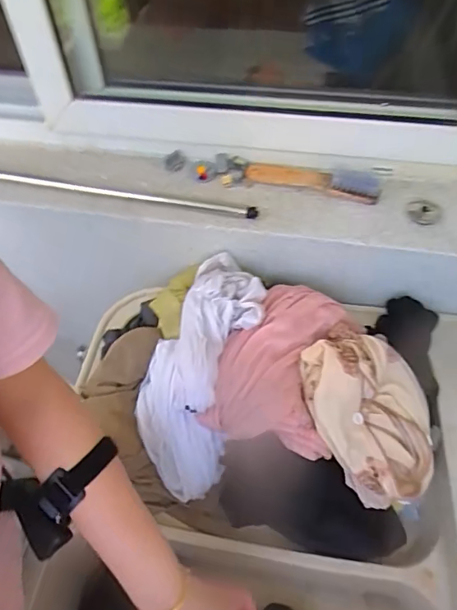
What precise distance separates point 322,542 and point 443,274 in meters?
0.404

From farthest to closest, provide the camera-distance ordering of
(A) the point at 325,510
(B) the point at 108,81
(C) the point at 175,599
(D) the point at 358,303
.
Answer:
(D) the point at 358,303, (B) the point at 108,81, (A) the point at 325,510, (C) the point at 175,599

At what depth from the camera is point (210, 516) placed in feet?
2.092

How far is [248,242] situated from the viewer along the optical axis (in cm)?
71.0

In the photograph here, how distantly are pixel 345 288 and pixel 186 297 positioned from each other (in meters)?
0.265

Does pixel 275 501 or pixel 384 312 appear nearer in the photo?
pixel 275 501

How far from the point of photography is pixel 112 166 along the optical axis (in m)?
0.767

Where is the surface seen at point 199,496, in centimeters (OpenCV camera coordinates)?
(-3.9, 25.4, 63.3)

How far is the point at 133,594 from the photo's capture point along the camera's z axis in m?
0.427

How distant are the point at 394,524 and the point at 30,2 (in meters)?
0.821

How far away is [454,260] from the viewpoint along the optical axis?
0.650 metres

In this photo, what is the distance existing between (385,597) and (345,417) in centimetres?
27.0

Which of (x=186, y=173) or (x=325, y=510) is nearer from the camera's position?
(x=325, y=510)

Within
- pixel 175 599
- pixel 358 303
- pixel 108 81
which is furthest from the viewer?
pixel 358 303

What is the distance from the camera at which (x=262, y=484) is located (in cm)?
64.3

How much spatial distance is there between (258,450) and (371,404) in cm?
16.2

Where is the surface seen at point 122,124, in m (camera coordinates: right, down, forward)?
(-0.166, -0.284, 0.717)

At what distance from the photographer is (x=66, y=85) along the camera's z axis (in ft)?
2.217

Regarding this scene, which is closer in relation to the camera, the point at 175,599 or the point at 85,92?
the point at 175,599

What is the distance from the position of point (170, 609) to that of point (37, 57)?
698 mm

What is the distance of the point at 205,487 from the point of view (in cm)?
63.0

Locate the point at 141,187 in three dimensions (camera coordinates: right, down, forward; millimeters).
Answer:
(-145, -197, 766)

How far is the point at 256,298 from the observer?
0.644 m
